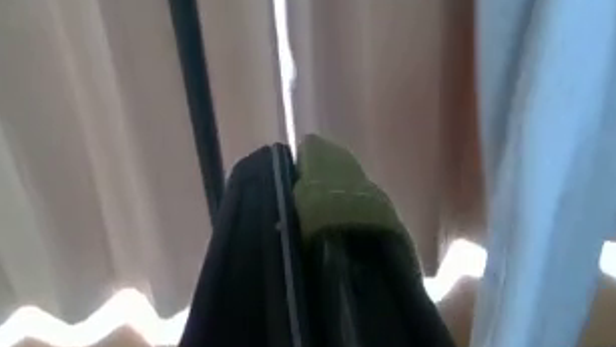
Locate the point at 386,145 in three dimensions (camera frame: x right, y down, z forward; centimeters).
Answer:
(10.8, -4.0, 95.6)

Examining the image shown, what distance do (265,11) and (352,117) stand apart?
205mm

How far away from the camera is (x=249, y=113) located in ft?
2.877

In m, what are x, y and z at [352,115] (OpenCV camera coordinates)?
(0.057, -0.079, 0.914)

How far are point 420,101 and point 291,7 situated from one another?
0.769ft

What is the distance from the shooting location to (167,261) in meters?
1.001

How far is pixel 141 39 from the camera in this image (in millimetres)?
773

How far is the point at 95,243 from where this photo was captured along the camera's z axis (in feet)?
3.142

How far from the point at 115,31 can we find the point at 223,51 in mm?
135

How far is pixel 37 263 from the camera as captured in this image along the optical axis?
3.183 ft

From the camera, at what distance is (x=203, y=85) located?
55.8cm

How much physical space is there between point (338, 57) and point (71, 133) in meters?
0.362

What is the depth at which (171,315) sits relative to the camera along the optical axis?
1.090 meters

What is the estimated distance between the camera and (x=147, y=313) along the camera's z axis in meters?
1.073

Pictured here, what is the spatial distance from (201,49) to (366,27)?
338mm

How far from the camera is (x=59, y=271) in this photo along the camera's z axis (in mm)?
979

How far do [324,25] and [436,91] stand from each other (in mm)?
192

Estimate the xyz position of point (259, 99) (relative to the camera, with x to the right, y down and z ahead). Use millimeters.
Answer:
(-66, -97, 864)
